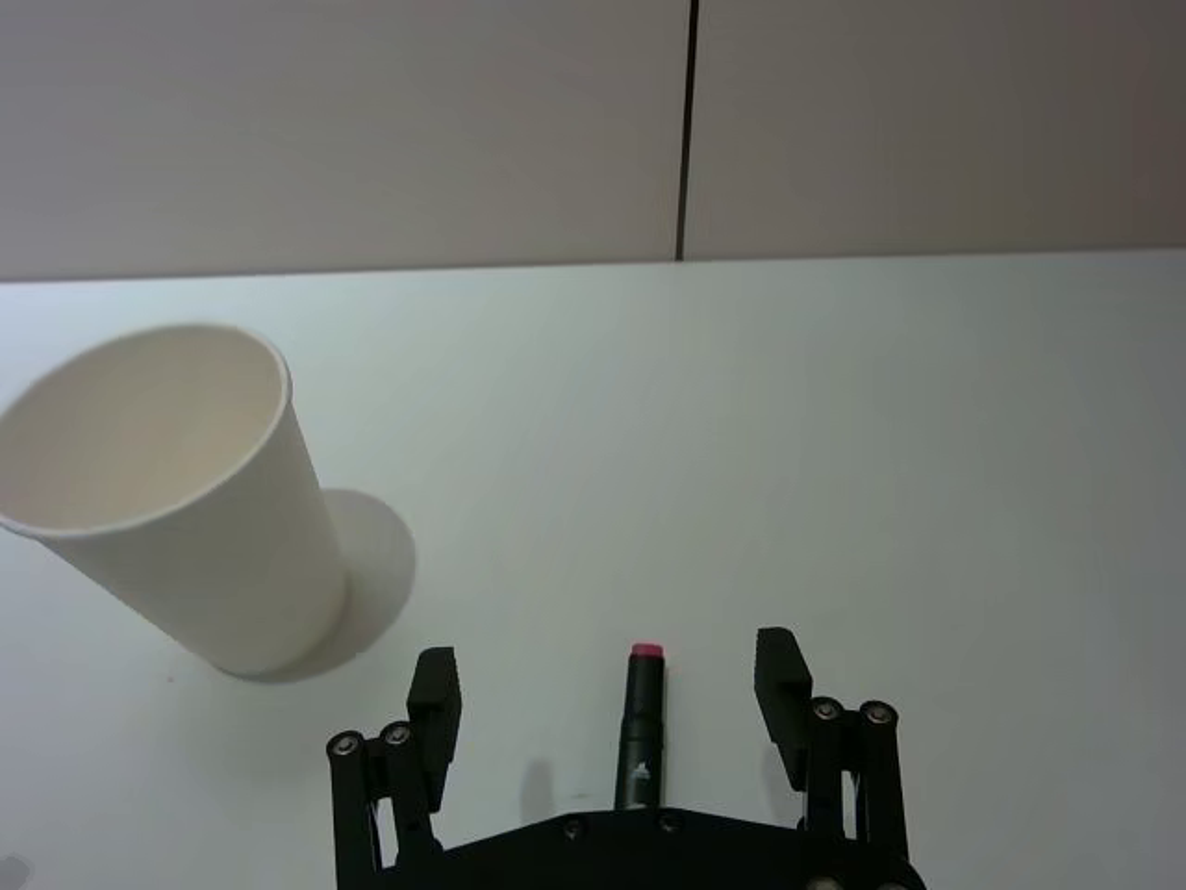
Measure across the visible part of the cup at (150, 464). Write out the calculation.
Real size ≈ 12.7 cm
Endpoints: (115, 340), (204, 657)
Apparent size = √((204 − 115)² + (657 − 340)²) = 329 px
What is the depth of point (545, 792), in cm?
28.5
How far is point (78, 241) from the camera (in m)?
0.466
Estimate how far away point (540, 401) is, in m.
0.407
